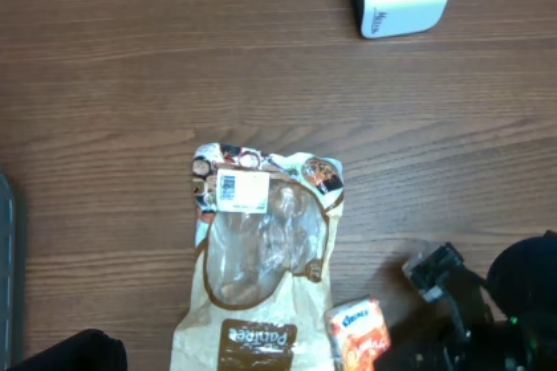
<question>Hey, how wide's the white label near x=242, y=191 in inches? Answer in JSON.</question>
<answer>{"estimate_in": 2.0}</answer>
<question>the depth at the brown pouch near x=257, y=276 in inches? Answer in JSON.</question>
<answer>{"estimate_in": 16.5}</answer>
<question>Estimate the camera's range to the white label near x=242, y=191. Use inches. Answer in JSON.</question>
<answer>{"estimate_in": 16.1}</answer>
